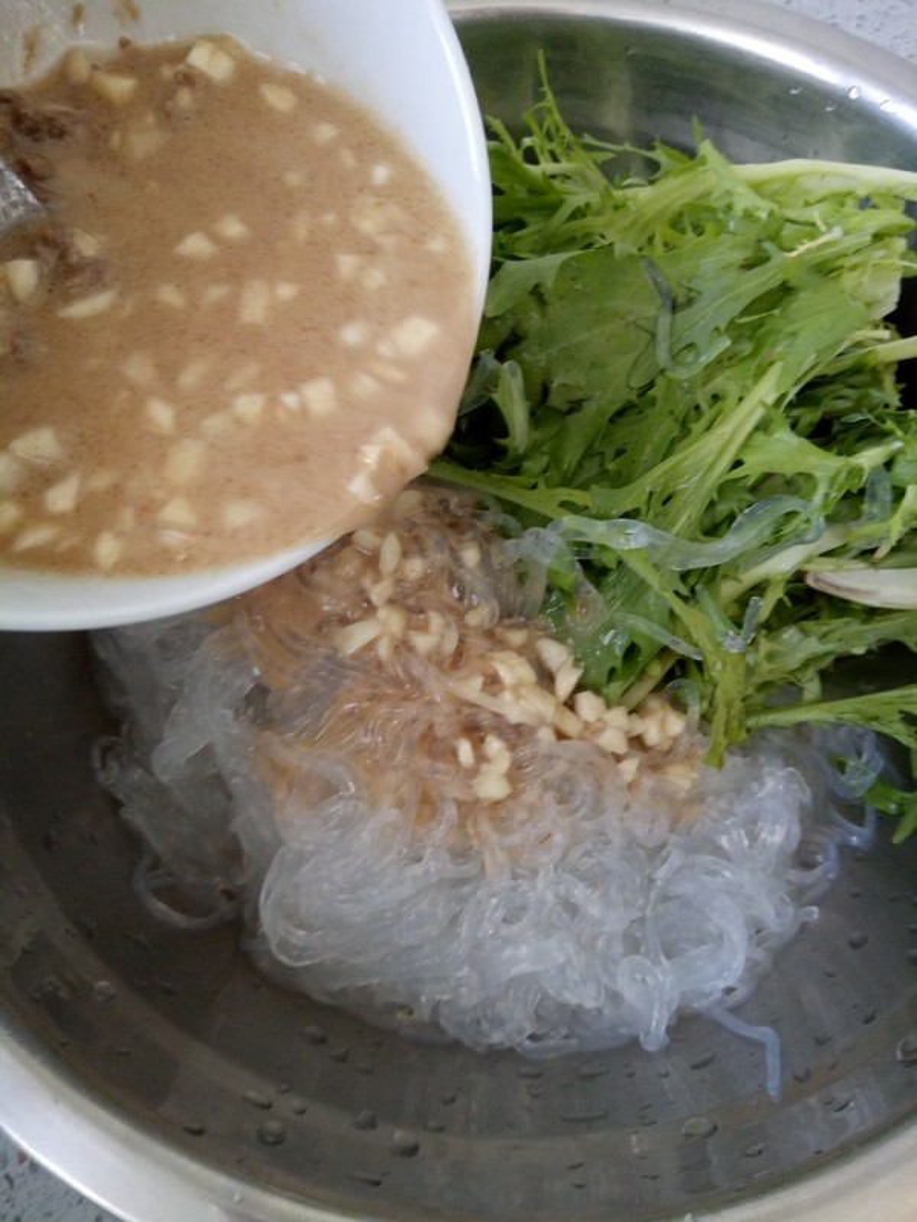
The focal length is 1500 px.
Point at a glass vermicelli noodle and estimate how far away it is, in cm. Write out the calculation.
Position in the image: (462, 804)
Opposite edges: (107, 688), (810, 914)
Size in the image = √((810 - 107)² + (914 - 688)²) = 738 px
Physical size ≈ 15.5 cm
Distance from the camera = focal length × physical size / size in the image = 1500 × 15.5 / 738 = 31.5 cm
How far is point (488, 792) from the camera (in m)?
0.310
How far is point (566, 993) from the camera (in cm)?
30.7
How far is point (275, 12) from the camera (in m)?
0.291
